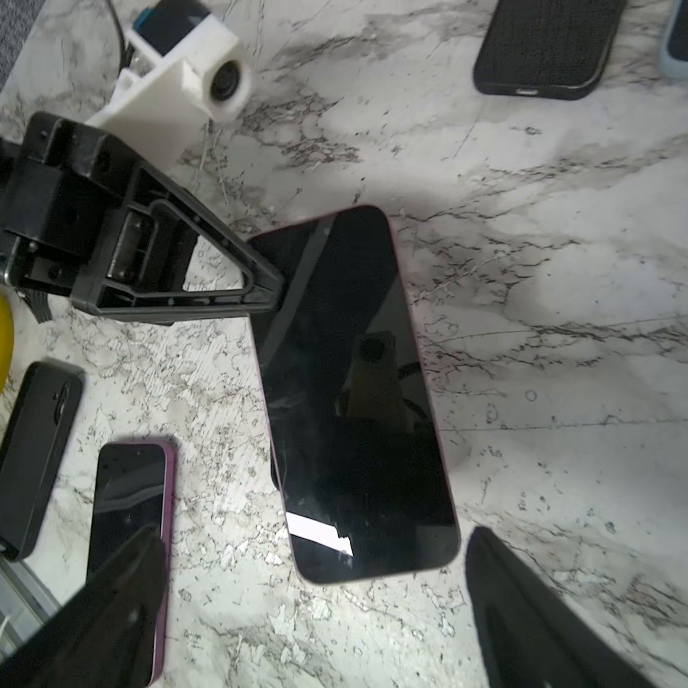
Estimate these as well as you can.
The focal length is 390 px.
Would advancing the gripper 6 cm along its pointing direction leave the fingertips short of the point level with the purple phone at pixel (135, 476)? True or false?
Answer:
True.
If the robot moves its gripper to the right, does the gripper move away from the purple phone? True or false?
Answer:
True.
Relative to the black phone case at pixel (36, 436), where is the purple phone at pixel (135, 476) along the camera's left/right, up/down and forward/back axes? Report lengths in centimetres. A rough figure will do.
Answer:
Right 12 cm / down 1 cm / back 6 cm.
